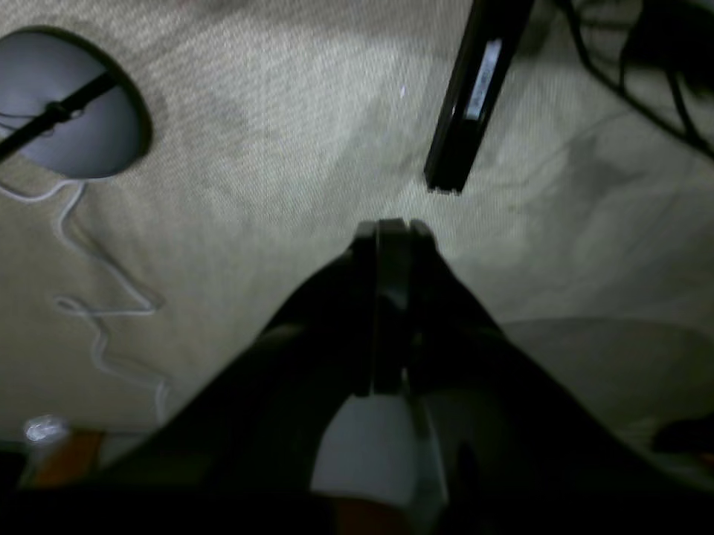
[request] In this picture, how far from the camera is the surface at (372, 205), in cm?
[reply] 23.3 cm
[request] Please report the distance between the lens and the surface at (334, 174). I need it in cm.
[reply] 22.2 cm
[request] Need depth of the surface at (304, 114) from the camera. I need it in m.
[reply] 0.200 m
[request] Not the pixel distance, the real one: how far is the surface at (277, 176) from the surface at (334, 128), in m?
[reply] 0.043 m
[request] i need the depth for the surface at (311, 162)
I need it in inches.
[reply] 8.6 in
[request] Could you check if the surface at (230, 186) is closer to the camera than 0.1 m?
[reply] nope
